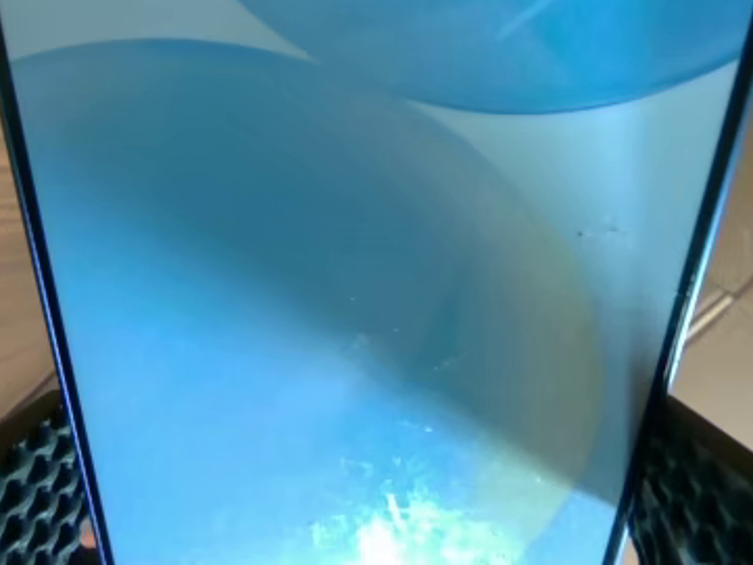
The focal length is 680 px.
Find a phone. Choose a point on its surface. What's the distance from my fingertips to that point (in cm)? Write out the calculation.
Where the fingertips would meet: pixel (335, 430), depth ≈ 9.5 cm
Phone: pixel (374, 76), depth ≈ 6.5 cm
Ahead = object depth - fingertip depth = 6.5 - 9.5 = -3.0 cm
Right of the fingertips ≈ 0.4 cm
Down from the fingertips ≈ -4.5 cm
Straight-line distance = sqrt(ahead^2 + right^2 + down^2) = sqrt((-3.0)^2 + 0.4^2 + (-4.5)^2) = 5.4 cm
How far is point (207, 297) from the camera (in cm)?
7.5
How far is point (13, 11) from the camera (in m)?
0.063
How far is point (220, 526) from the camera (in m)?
0.090
